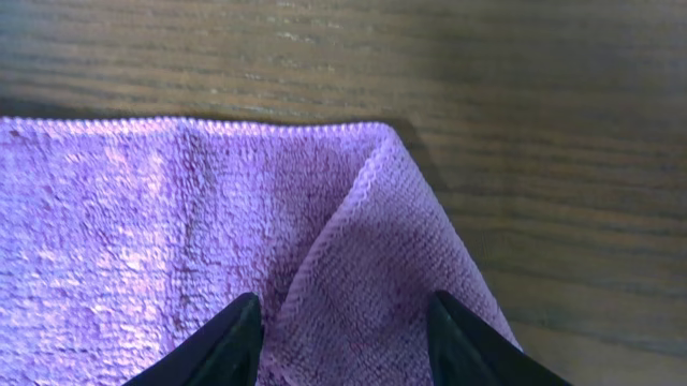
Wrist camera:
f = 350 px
Does the purple cloth seen at (170, 213) lie on the left-hand or right-hand side of the gripper?
To bring the tool in line with the purple cloth seen at (170, 213), nudge it left.

Give the depth of the purple cloth seen at (170, 213) relative to the camera.
The purple cloth seen at (170, 213) has a depth from the camera of 11.2 centimeters.

Tell me the up/down offset of the purple cloth seen at (170, 213) relative to the end effector's line of sight in the wrist image.
Measured in the wrist cam image, the purple cloth seen at (170, 213)'s vertical distance from the end effector's aim line is 1.8 centimeters up.

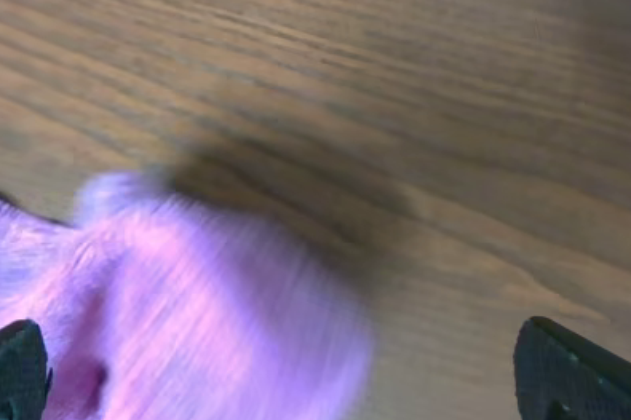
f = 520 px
Does the purple cloth seen at (194, 315) lie on the left-hand or right-hand side of the gripper?
To bring the tool in line with the purple cloth seen at (194, 315), nudge it left.

Give the depth of the purple cloth seen at (194, 315) relative to the camera.
The purple cloth seen at (194, 315) has a depth from the camera of 22.3 centimeters.

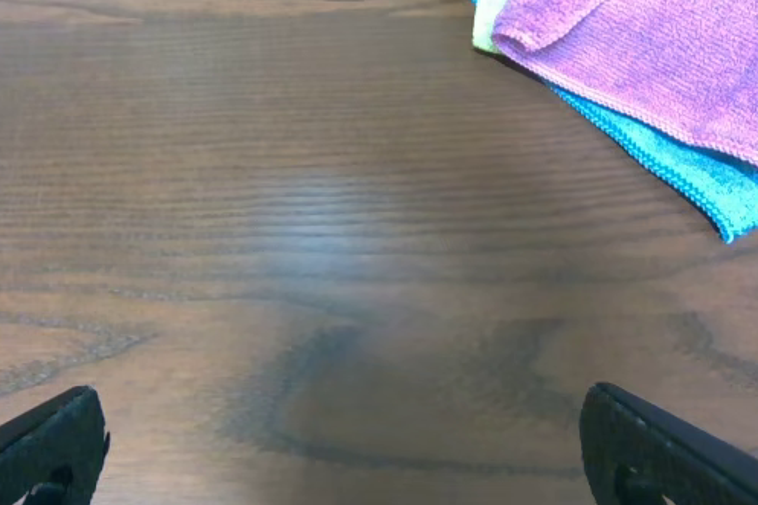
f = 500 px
Does the blue cloth seen at (725, 185) lie on the left-hand or right-hand side of the gripper?
To bring the tool in line with the blue cloth seen at (725, 185), nudge it right.

Give the depth of the blue cloth seen at (725, 185) relative to the camera.
The blue cloth seen at (725, 185) has a depth from the camera of 21.4 centimeters.

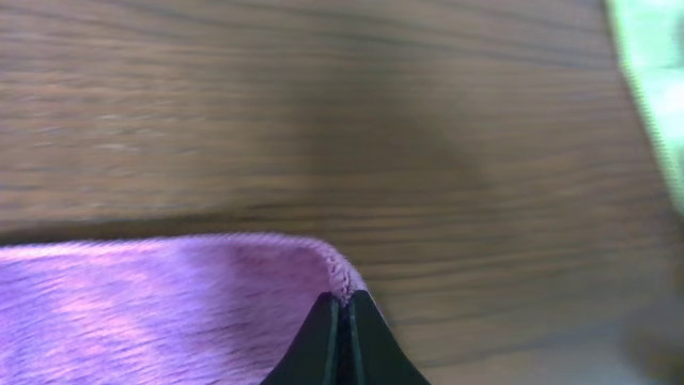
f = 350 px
Does the green cloth seen at (647, 19) lie on the left-hand or right-hand side of the gripper?
To bring the tool in line with the green cloth seen at (647, 19), nudge it right.

Give the depth of the green cloth seen at (647, 19) relative to the camera.
The green cloth seen at (647, 19) has a depth from the camera of 22.6 centimeters.

